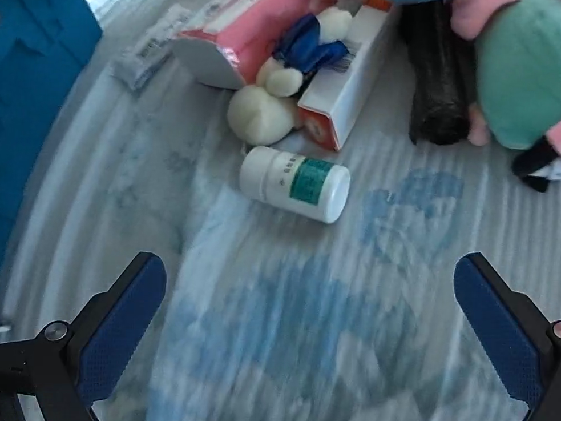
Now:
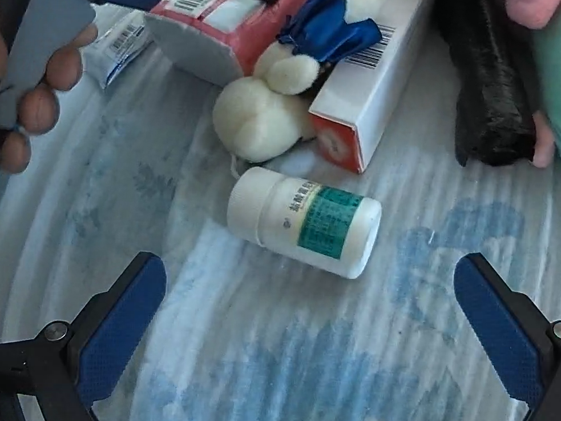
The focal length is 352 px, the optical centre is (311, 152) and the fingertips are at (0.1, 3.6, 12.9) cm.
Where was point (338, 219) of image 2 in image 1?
[316, 177]
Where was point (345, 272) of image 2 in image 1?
[323, 217]
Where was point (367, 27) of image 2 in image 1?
[336, 46]
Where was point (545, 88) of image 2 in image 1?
[478, 83]
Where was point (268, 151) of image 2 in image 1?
[270, 138]
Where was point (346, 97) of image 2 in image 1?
[323, 95]
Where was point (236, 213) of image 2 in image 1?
[246, 176]
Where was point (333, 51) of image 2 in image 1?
[313, 64]
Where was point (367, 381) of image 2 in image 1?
[341, 303]
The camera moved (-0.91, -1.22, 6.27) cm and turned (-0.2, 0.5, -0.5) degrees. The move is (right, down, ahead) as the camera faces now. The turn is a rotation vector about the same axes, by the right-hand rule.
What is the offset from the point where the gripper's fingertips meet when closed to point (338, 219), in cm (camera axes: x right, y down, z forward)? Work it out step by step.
Match in image 1: (316, 177)
Lens distortion: small
Without the rotation = (316, 177) rotated by (0.2, -0.5, 0.5) degrees = (313, 176)
Shift in y = 176 − 219 = -43 px
Pixels from centre = 176 − 152 = 24 px
Depth = (focal length × move down − pixels from centre × move ahead) ÷ shift = (352 × (-1.22) − 24 × 6.27) ÷ (-43) = (-429.44 − 150.48) ÷ (-43) = -579.92 ÷ (-43) = 13.5 cm
Right of the camera = (x − centre x) × depth ÷ focal length = (338 − 311) × 13.5 ÷ 352 = 1.0 cm
Down from the camera = (y − centre y) × depth ÷ focal length = (219 − 152) × 13.5 ÷ 352 = 2.6 cm
From the fingertips = (right, down, depth) − fingertips = (1.0, 2.6, 13.5) − (0.1, 3.6, 12.9) = (0.9, -1.0, 0.6) cm
Is that point where the fingertips would close? maybe
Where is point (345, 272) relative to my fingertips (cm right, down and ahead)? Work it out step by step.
Match in image 1: (323, 217)
Lens distortion: too large to triangulate
Estimated depth ≈ 13.2 cm
Right of the camera ≈ 1.4 cm
Down from the camera ≈ 4.7 cm
From the fingertips = (right, down, depth) − fingertips = (1.4, 4.7, 13.2) − (0.1, 3.6, 12.9) = (1.3, 1.1, 0.3) cm
Is that point where the fingertips would close? maybe
